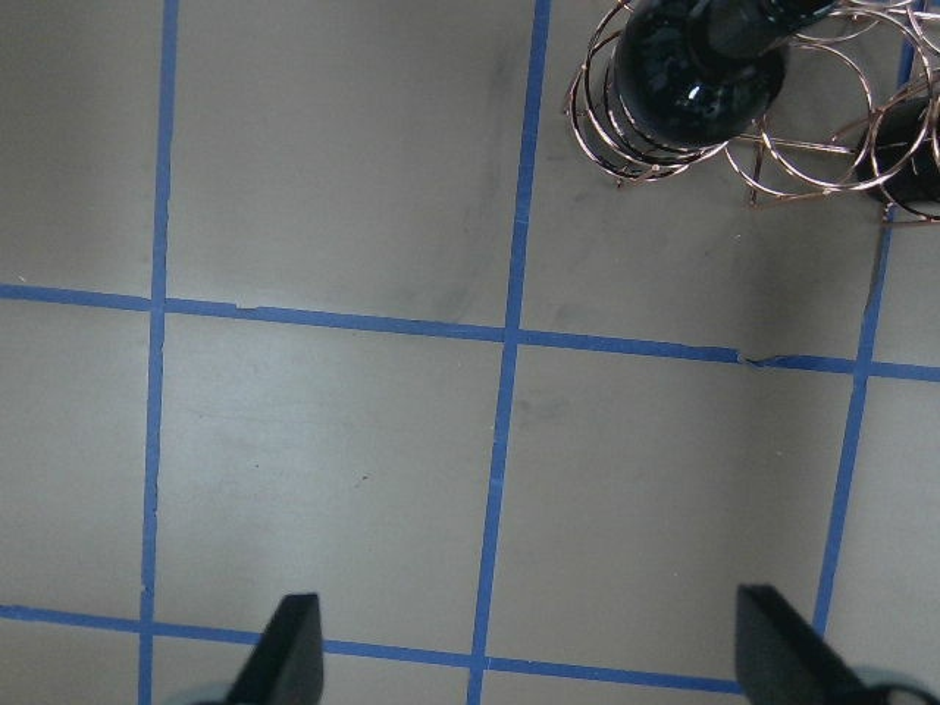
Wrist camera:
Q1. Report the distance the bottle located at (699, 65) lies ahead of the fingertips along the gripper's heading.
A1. Roughly 4.7 inches.

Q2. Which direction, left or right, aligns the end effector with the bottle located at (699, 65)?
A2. Right.

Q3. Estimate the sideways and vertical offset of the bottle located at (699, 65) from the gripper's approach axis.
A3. 3.0 inches to the right, 6.3 inches up.

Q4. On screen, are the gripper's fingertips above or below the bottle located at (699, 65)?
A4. Below.

